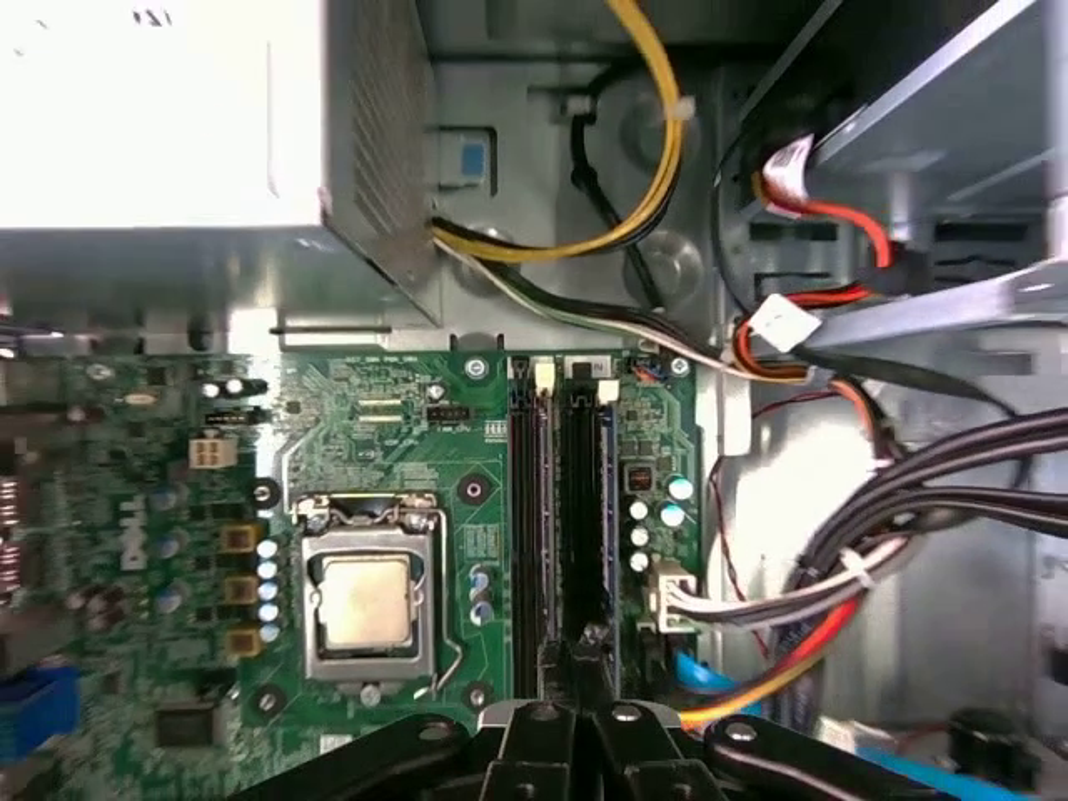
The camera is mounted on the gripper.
- To tow the CPU socket at <369, 558> further from the centre of the photo, which side of it should the rope be tied to, left or right?
= left
- If a printed copy of the photo were rotated by 180 degrees once, where would the CPU socket at <369, 558> be, right or left?
= right
